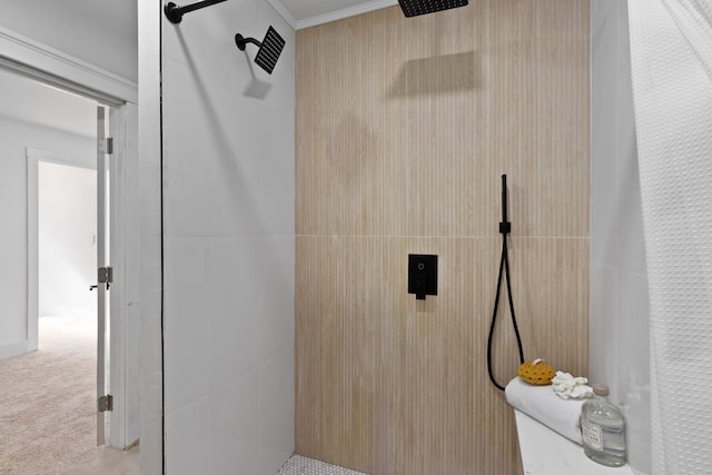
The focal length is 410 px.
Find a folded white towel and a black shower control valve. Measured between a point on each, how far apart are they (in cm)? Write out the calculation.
Folded white towel: at (546, 407), depth ≈ 124.1 cm
Black shower control valve: at (422, 275), depth ≈ 165.5 cm
Offset in the image plane ≈ 47.3 cm
Depth offset = 165.5 - 124.1 = 41.4 cm
Total distance = √(offset in the image plane² + depth offset²) = √(47.3² + 41.4²) = 62.9 cm
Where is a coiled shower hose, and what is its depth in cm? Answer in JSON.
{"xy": [496, 299], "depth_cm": 154.2}
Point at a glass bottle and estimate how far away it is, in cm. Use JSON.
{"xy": [603, 428], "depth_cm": 110.0}
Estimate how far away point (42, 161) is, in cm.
95.6
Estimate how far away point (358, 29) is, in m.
1.76
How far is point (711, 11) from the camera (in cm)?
63.8
